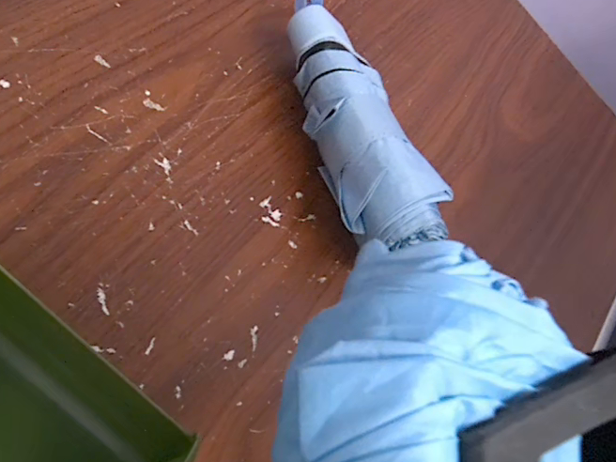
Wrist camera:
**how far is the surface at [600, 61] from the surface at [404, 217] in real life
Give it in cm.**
37.5 centimeters.

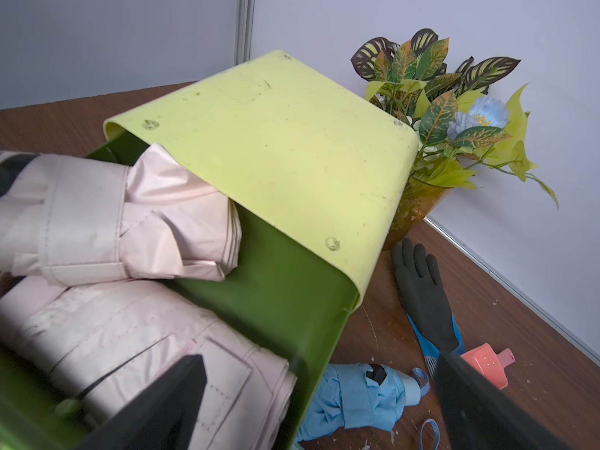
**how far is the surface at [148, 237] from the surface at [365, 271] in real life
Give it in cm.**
13.4 centimeters.

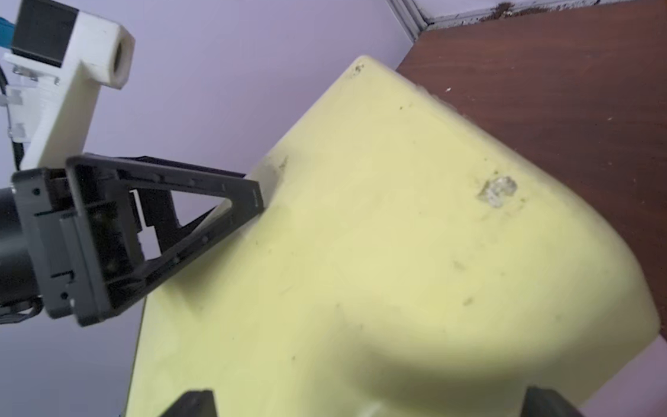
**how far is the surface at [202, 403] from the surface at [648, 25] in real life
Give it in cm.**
54.1 centimeters.

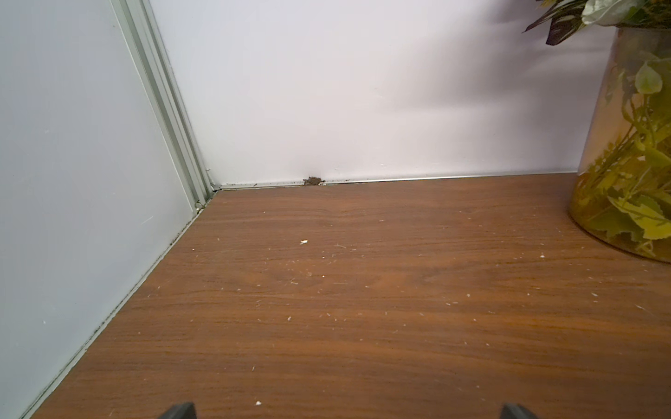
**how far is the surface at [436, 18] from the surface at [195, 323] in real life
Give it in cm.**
41.6 centimeters.

